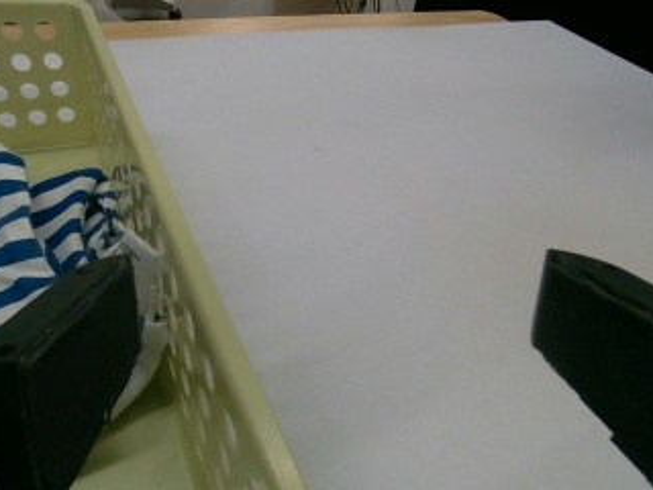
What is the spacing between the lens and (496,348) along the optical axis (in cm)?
21.6

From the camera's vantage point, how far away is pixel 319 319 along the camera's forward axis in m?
0.206

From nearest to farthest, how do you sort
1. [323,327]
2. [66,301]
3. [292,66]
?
[66,301] → [323,327] → [292,66]

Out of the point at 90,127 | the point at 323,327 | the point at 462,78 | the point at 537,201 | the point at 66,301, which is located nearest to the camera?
the point at 66,301

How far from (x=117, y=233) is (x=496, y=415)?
186mm

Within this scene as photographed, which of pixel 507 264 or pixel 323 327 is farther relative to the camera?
pixel 507 264

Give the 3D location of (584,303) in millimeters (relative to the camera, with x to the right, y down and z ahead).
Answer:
(45, 10, 81)

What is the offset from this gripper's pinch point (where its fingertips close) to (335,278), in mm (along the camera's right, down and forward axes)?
(3, 11, 113)

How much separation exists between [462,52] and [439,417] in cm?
42.6

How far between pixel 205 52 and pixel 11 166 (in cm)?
24.1

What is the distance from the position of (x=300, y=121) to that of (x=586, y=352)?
0.910 feet

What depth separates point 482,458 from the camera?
17.7 cm

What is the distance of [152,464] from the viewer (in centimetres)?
14.8

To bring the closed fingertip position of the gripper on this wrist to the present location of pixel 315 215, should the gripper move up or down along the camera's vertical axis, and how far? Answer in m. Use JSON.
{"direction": "up", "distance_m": 0.024}

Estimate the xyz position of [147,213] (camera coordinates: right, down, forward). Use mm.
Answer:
(-55, -10, 132)

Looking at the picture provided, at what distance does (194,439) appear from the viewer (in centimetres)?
13.9

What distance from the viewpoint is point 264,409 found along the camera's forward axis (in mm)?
92

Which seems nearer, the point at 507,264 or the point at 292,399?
the point at 292,399

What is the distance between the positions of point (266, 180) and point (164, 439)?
162 millimetres

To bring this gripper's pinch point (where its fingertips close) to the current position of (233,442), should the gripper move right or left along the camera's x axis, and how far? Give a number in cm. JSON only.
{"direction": "left", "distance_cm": 2.2}

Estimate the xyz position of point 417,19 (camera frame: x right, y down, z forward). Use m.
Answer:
(0.121, -0.303, 0.602)

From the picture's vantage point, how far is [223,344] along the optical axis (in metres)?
0.100

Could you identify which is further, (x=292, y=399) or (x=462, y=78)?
(x=462, y=78)

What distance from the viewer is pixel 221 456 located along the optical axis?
113 mm

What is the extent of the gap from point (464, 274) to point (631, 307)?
17.6cm

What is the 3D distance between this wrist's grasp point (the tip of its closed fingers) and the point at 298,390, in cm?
8.6

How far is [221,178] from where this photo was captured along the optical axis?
0.263m
